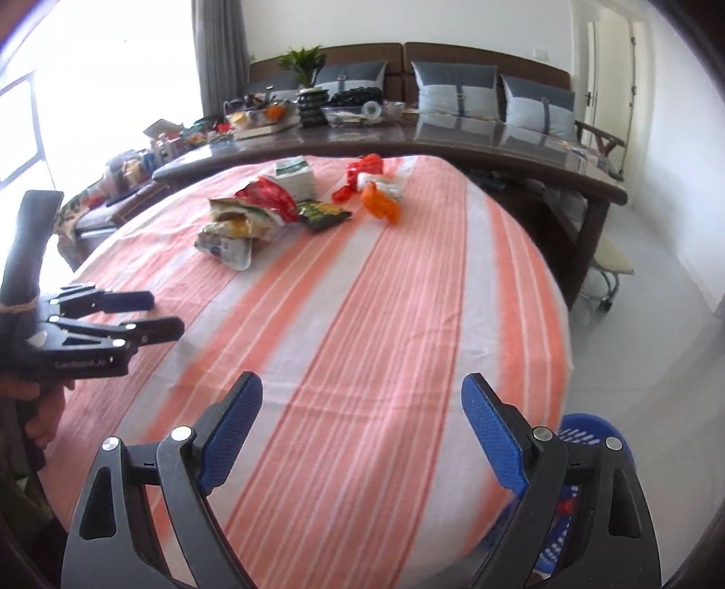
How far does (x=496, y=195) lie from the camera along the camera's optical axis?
2.468ft

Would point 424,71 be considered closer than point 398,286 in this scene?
No

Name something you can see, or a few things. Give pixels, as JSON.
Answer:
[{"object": "basket", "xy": [589, 435]}]

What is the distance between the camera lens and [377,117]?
0.612 meters

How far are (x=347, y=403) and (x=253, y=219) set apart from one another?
0.172 metres

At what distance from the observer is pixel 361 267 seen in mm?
228

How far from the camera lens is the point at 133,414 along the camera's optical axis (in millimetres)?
129

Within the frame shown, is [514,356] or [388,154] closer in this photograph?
[514,356]

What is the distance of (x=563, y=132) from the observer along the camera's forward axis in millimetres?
1210

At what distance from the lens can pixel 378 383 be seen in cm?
14.8

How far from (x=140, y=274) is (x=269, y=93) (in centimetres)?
209.0

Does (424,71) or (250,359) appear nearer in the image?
(250,359)

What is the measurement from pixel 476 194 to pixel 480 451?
31.4 cm

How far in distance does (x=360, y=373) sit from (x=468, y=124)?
2.999 feet

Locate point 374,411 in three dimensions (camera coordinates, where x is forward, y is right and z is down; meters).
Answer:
(0.136, 0.008, 0.057)

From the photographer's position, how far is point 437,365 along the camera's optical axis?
0.491 feet

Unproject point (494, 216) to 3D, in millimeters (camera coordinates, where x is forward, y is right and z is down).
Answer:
(277, 150, -93)

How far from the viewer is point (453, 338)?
16.2cm
